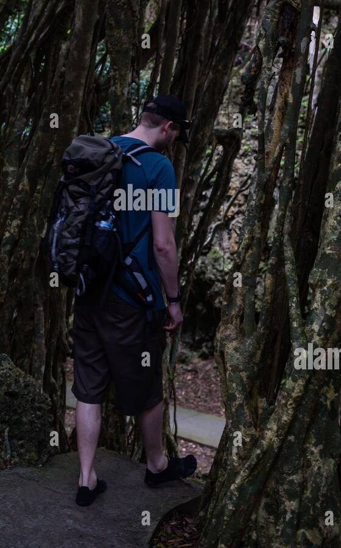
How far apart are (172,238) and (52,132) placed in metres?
1.47

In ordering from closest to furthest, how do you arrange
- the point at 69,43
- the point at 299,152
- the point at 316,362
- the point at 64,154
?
the point at 316,362 → the point at 64,154 → the point at 69,43 → the point at 299,152

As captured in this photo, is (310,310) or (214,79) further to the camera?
(214,79)

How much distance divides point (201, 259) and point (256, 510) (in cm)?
639

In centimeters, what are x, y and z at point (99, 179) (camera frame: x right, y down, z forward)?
(-26, -35, 283)

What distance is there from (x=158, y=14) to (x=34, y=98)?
908 mm

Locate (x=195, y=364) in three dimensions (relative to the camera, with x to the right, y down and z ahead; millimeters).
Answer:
(285, 1014, 8805)

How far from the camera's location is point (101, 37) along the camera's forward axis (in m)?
4.28

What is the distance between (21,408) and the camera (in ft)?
11.9

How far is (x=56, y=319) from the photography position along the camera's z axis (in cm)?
435

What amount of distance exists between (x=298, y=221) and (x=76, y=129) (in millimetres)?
1695

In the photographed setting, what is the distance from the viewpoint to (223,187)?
468 cm

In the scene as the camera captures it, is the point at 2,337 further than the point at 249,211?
Yes

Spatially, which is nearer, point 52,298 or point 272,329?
point 272,329

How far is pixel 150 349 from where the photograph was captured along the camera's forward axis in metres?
3.05

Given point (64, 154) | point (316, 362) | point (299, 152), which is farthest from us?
point (299, 152)

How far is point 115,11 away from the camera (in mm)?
3594

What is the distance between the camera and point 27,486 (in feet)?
10.4

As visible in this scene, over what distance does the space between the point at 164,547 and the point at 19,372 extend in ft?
3.77

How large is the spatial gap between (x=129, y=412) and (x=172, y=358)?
1.45 meters

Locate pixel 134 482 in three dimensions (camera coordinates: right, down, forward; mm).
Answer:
(-156, 883, 3339)

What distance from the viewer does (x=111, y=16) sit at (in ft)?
11.8

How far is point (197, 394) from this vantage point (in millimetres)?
8225
